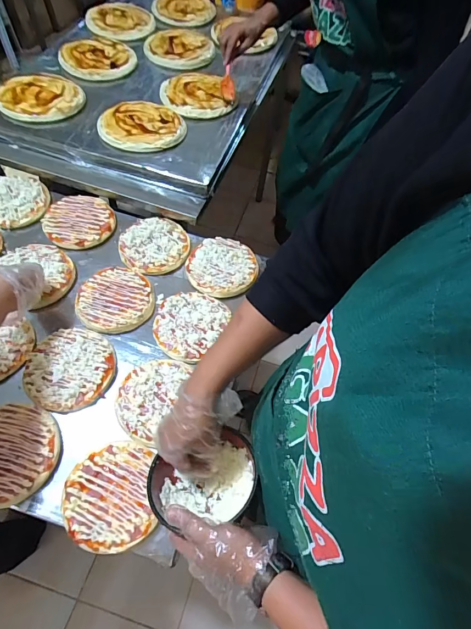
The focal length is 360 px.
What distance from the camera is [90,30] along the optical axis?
3.761 ft

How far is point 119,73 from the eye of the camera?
102.8cm

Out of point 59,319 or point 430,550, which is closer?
point 430,550

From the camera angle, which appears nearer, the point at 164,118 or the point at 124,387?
the point at 124,387

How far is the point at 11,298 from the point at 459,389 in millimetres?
594

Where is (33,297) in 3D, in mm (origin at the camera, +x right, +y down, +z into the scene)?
(-345, -27, 608)

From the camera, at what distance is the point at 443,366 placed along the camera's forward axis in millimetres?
166

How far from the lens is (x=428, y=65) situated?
0.873 metres

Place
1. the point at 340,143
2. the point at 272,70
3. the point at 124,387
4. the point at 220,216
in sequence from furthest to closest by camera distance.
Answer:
the point at 220,216, the point at 272,70, the point at 340,143, the point at 124,387

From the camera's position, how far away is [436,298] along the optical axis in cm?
17.2

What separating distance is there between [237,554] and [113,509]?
237 mm

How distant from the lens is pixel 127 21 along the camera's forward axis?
46.95 inches

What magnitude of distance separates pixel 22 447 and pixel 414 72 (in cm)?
114.6

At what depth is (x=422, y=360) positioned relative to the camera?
17.2 cm

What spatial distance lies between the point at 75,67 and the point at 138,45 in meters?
0.219

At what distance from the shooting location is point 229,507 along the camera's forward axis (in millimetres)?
464

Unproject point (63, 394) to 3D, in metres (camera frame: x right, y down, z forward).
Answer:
(-0.283, 0.133, 0.580)

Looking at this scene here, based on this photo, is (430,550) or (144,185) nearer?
(430,550)

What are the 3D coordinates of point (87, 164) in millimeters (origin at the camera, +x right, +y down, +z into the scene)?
(-349, -348, 847)

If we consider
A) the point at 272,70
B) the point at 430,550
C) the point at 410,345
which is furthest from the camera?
the point at 272,70

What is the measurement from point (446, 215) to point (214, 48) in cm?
122.0

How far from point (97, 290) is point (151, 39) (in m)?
0.889

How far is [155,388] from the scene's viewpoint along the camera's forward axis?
0.600m
